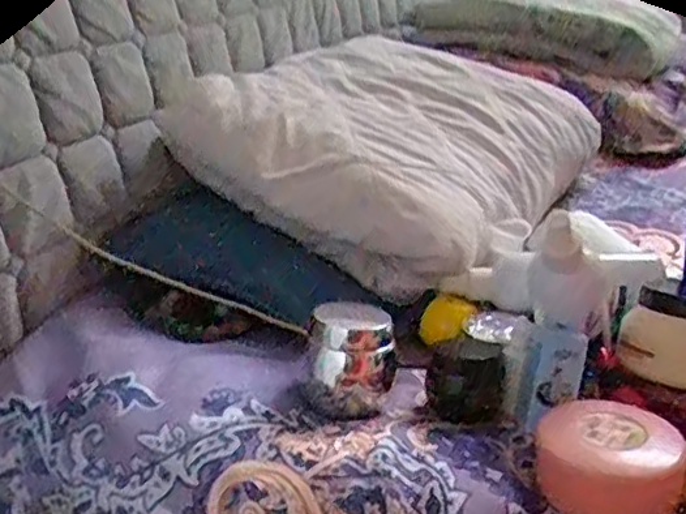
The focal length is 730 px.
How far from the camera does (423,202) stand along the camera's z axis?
0.620m

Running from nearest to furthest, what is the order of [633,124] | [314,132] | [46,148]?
[46,148] < [314,132] < [633,124]

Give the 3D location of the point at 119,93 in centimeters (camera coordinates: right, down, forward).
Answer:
(-20.8, -15.3, 68.3)

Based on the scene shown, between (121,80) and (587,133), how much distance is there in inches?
21.32

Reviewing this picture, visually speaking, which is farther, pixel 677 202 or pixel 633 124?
pixel 633 124

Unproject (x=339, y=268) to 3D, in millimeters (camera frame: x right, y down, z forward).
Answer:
(-3, 10, 650)

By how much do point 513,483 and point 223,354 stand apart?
0.241m

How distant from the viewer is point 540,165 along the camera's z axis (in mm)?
795

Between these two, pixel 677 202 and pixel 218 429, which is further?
pixel 677 202

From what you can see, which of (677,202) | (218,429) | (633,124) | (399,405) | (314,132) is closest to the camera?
(218,429)

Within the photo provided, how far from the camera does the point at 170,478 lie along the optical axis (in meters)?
0.462

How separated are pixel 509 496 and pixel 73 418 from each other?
0.296 metres

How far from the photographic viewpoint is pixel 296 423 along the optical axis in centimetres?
49.1

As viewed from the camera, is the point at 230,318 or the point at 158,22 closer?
the point at 230,318

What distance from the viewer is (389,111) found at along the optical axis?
756 mm

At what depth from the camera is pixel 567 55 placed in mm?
1180

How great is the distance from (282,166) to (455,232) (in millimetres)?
166

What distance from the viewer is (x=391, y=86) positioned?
0.809 m

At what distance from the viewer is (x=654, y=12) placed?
1.364 meters

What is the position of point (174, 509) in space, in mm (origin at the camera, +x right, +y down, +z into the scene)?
(-104, 155, 451)

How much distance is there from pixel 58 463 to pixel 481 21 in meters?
1.215

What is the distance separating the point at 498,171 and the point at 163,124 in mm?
336

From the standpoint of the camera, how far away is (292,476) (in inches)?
17.62
